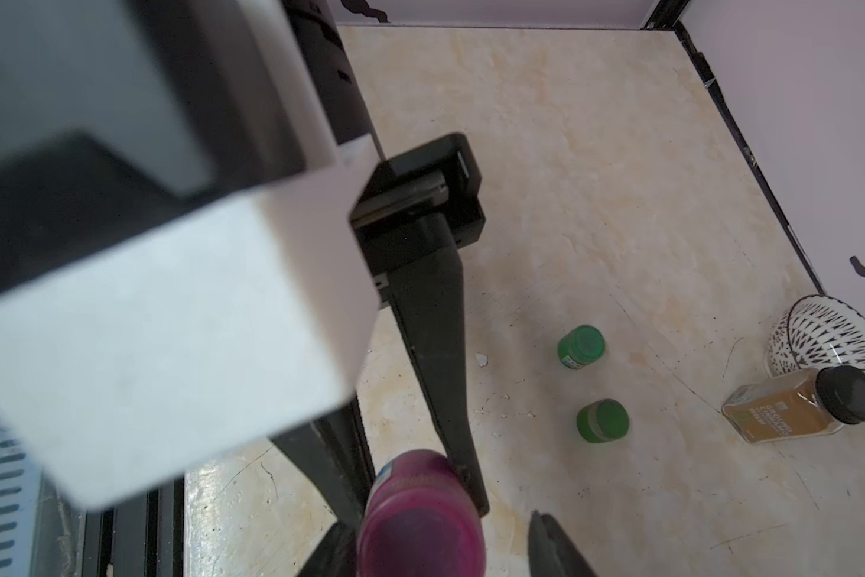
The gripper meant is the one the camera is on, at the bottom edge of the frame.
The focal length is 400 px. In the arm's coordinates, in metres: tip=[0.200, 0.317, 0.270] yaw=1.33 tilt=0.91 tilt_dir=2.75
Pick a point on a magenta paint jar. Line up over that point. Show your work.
Magenta paint jar: at (420, 561)
Spot straight below the gripper: (439, 539)
Error right in the picture ≈ -0.004 m
Error up in the picture ≈ -0.004 m
Picture right, in the arm's axes = (cos(yaw), sin(yaw)) = (cos(1.33), sin(1.33)) = (0.238, 0.971)
Picture up, in the arm's axes = (-sin(yaw), cos(yaw)) = (-0.971, 0.238)
Move = error right × picture right + error up × picture up = -0.004 × (0.238, 0.971) + (-0.004) × (-0.971, 0.238) = (0.003, -0.005) m
New position = tip + move = (0.200, 0.317) + (0.003, -0.005) = (0.203, 0.312) m
Length of the move = √(0.003² + (-0.005)²) = 0.006 m
Lined up to begin with (within 0.02 m)? 0.006 < 0.02, so yes
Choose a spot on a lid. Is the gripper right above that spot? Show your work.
Lid: at (846, 389)
Spot straight below the gripper: (439, 539)
Error right in the picture ≈ 0.355 m
Error up in the picture ≈ 0.089 m
Picture right, in the arm's axes = (cos(yaw), sin(yaw)) = (cos(1.33), sin(1.33)) = (0.238, 0.971)
Picture up, in the arm's axes = (-sin(yaw), cos(yaw)) = (-0.971, 0.238)
Move = error right × picture right + error up × picture up = 0.355 × (0.238, 0.971) + 0.089 × (-0.971, 0.238) = (-0.002, 0.366) m
New position = tip + move = (0.200, 0.317) + (-0.002, 0.366) = (0.198, 0.683) m
Length of the move = √((-0.002)² + 0.366²) = 0.366 m
Lined up (within 0.02 m)? 0.366 ≥ 0.02, so no
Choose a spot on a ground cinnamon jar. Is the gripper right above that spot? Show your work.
Ground cinnamon jar: at (810, 402)
Spot straight below the gripper: (439, 539)
Error right in the picture ≈ 0.343 m
Error up in the picture ≈ 0.084 m
Picture right, in the arm's axes = (cos(yaw), sin(yaw)) = (cos(1.33), sin(1.33)) = (0.238, 0.971)
Picture up, in the arm's axes = (-sin(yaw), cos(yaw)) = (-0.971, 0.238)
Move = error right × picture right + error up × picture up = 0.343 × (0.238, 0.971) + 0.084 × (-0.971, 0.238) = (0.000, 0.353) m
New position = tip + move = (0.200, 0.317) + (0.000, 0.353) = (0.200, 0.670) m
Length of the move = √(0.000² + 0.353²) = 0.353 m
Lined up (within 0.02 m)? 0.353 ≥ 0.02, so no
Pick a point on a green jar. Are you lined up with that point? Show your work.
Green jar: at (582, 345)
Spot straight below the gripper: (439, 539)
Error right in the picture ≈ 0.173 m
Error up in the picture ≈ 0.138 m
Picture right, in the arm's axes = (cos(yaw), sin(yaw)) = (cos(1.33), sin(1.33)) = (0.238, 0.971)
Picture up, in the arm's axes = (-sin(yaw), cos(yaw)) = (-0.971, 0.238)
Move = error right × picture right + error up × picture up = 0.173 × (0.238, 0.971) + 0.138 × (-0.971, 0.238) = (-0.093, 0.201) m
New position = tip + move = (0.200, 0.317) + (-0.093, 0.201) = (0.107, 0.518) m
Length of the move = √((-0.093)² + 0.201²) = 0.221 m
Lined up (within 0.02 m)? 0.221 ≥ 0.02, so no
